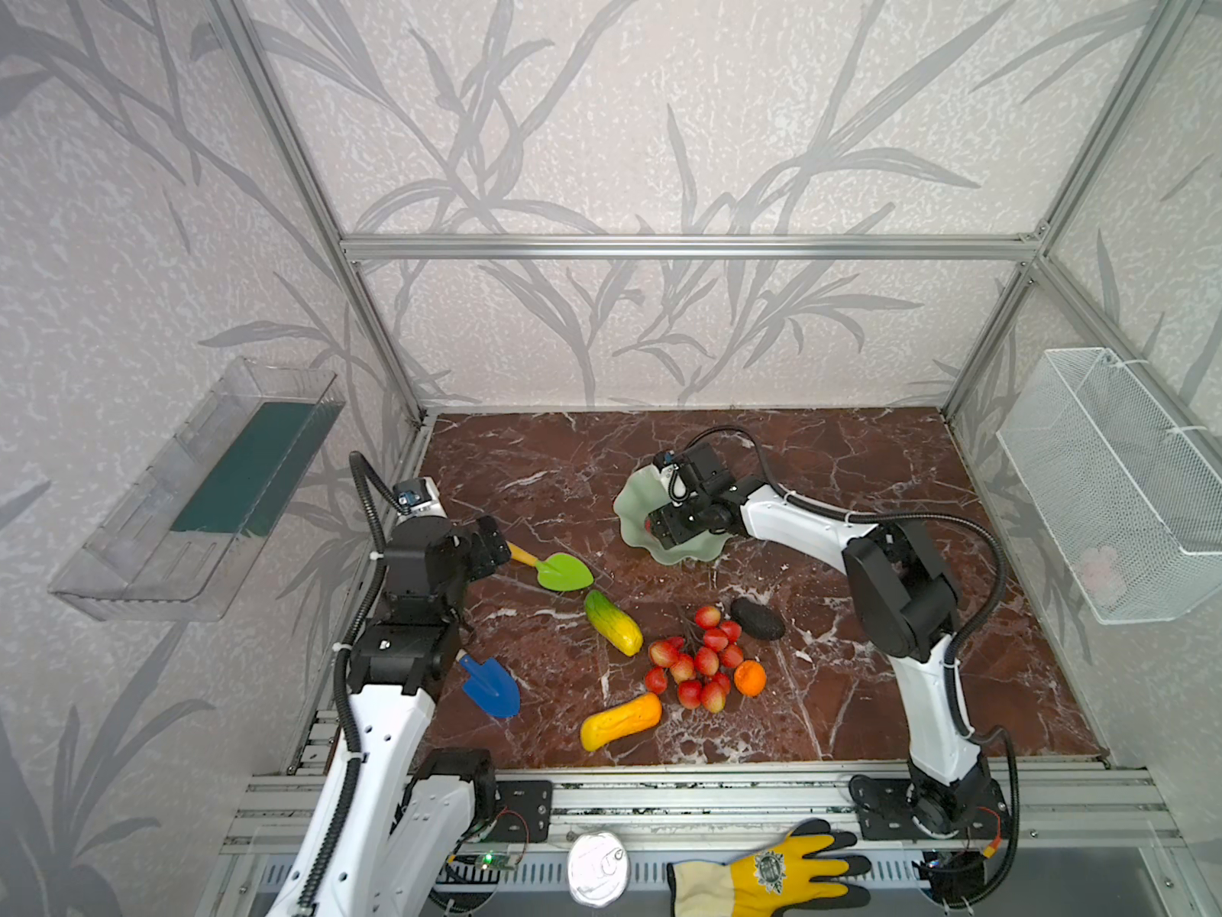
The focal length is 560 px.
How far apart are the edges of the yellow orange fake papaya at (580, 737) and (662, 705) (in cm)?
12.3
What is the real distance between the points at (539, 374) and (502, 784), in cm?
76.8
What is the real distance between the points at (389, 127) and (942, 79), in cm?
80.6
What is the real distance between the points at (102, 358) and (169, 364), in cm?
8.2
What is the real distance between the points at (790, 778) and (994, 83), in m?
1.028
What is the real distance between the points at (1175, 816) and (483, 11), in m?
1.402
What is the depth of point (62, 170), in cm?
53.5
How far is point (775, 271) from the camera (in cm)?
103.1
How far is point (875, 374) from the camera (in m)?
1.222
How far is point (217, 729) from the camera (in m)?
0.729
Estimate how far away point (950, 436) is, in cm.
123.1
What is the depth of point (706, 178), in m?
0.903
